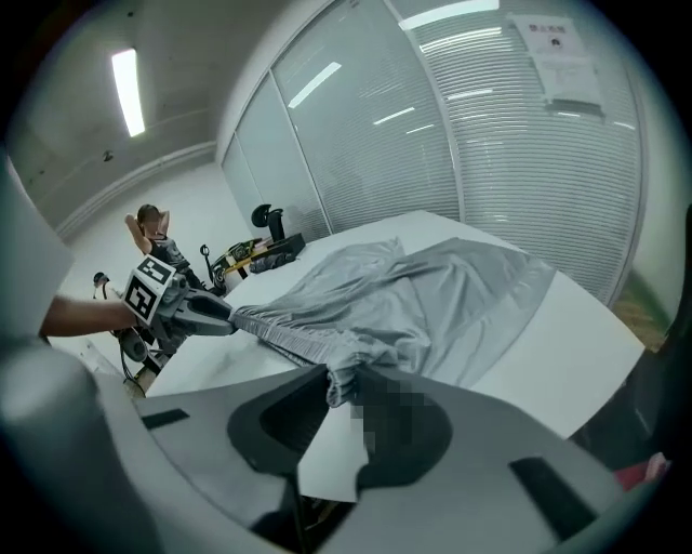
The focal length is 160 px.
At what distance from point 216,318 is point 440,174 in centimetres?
109.7

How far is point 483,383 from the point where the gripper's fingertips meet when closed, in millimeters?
162

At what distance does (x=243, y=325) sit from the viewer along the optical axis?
9.60 inches

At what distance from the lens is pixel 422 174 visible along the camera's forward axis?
794 mm

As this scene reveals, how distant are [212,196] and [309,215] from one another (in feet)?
6.920

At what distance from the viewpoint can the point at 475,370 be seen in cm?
13.9

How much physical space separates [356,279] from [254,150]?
6.883 feet

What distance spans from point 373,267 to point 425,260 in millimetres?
122

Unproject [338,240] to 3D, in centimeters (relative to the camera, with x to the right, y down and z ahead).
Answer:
(-3.5, -18.7, 76.5)

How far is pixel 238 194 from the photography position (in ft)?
7.122

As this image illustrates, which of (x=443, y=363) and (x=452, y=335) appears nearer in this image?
(x=443, y=363)

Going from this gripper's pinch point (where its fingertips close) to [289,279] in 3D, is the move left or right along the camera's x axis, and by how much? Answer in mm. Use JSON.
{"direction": "left", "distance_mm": 188}

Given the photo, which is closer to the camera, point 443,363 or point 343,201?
point 443,363

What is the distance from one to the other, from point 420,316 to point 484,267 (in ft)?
0.609

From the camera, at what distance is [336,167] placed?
107.1 centimetres

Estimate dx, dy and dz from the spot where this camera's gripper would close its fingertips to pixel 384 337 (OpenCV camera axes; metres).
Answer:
(0.058, 0.023, 0.103)

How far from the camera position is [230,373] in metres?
0.242

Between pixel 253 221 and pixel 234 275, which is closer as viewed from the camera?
pixel 253 221

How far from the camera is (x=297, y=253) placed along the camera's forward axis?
80.6cm

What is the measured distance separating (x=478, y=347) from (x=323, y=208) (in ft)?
4.798

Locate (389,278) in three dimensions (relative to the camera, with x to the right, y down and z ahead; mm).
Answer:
(85, -3, 313)

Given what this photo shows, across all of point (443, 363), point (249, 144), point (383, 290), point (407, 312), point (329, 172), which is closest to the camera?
point (443, 363)

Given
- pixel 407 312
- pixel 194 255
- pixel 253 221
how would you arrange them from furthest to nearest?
pixel 194 255, pixel 253 221, pixel 407 312

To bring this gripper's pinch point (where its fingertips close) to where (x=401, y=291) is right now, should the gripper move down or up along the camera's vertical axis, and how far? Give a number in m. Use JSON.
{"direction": "up", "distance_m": 0.033}

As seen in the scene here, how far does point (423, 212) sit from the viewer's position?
2.552 feet

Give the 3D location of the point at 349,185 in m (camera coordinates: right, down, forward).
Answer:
(0.025, -0.697, 1.109)

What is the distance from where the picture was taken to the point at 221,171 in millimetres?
2112
